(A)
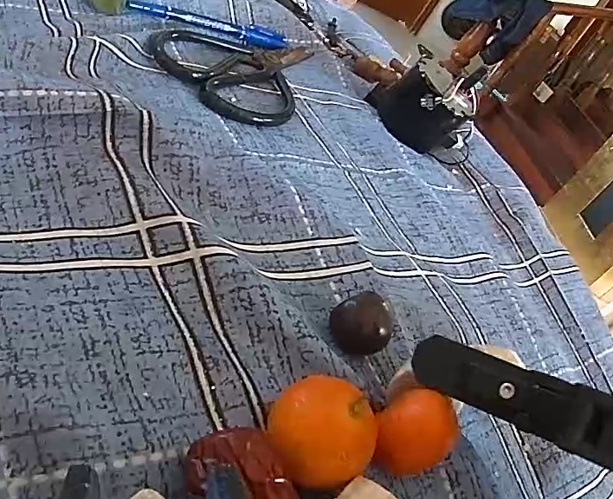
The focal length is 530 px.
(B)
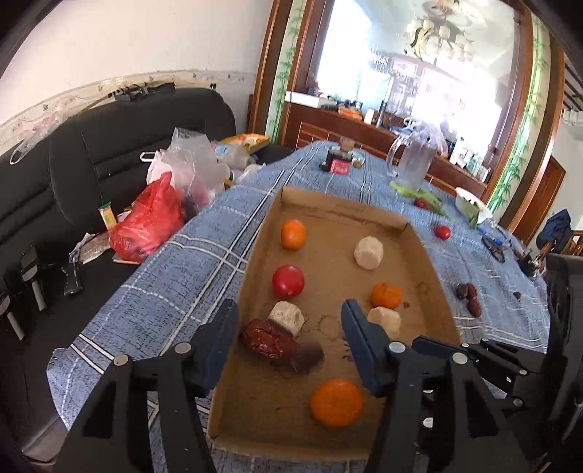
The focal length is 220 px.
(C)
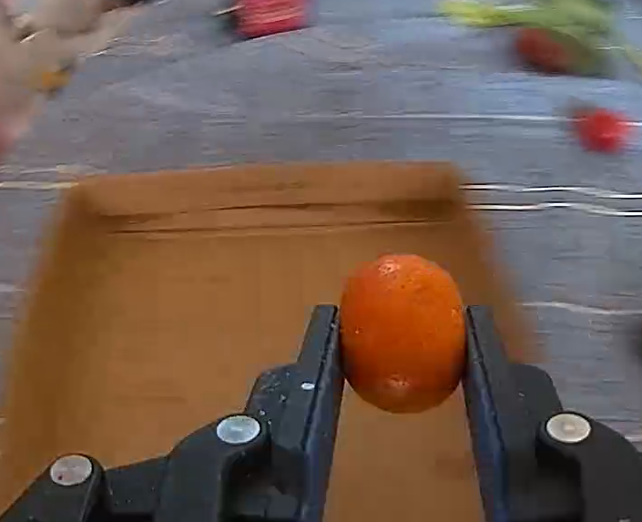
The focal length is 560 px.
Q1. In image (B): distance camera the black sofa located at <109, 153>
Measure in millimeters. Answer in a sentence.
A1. It's roughly 609 mm from the lens.

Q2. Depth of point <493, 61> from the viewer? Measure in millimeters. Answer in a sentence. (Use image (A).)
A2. Its depth is about 2925 mm.

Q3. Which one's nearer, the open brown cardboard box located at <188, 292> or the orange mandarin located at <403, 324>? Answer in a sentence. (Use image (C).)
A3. I'd say the orange mandarin.

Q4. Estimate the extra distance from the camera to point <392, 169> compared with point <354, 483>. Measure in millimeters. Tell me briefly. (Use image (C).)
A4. About 57 mm further away.

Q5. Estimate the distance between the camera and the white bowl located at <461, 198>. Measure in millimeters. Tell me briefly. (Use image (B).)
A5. About 503 mm from the camera.

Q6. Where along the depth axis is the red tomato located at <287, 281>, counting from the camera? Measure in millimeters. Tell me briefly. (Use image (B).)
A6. About 193 mm from the camera.

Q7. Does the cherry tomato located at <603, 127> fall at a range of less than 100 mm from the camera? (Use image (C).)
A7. no

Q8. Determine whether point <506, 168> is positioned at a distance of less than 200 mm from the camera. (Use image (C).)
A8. no

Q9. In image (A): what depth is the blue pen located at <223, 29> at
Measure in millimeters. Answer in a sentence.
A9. It's roughly 359 mm from the lens.

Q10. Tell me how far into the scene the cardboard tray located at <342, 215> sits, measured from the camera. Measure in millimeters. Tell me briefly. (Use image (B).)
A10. Estimated at 320 mm.

